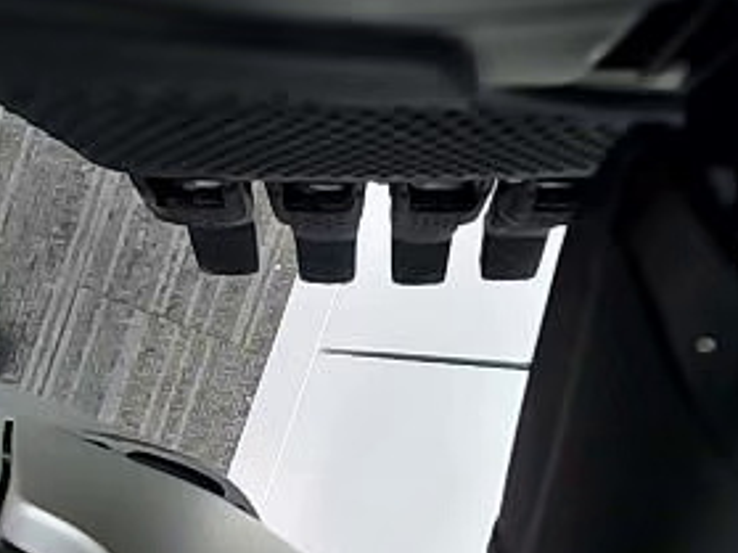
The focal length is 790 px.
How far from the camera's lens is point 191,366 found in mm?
625

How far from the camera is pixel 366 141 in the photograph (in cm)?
8.1

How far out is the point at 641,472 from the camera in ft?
0.174

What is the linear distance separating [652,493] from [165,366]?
0.594 m

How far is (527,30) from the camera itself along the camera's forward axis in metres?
0.051

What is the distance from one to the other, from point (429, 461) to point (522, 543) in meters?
0.321

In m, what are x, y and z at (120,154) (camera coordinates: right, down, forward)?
(-0.027, -0.013, 0.089)

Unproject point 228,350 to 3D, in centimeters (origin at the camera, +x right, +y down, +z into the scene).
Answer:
(-11.2, 6.0, 64.0)

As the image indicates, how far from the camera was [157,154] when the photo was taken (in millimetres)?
88

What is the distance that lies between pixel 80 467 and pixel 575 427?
0.060m

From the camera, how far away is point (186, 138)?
0.084m

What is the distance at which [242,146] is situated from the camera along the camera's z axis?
3.33 inches

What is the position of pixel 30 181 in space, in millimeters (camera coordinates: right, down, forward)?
(-238, -65, 583)

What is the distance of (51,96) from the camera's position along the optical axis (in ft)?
0.232

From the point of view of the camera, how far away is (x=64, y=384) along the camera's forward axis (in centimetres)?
58.2

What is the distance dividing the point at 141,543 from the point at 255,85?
4.4 centimetres

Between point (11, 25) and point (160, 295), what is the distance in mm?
582

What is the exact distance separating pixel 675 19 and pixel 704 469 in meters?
0.028
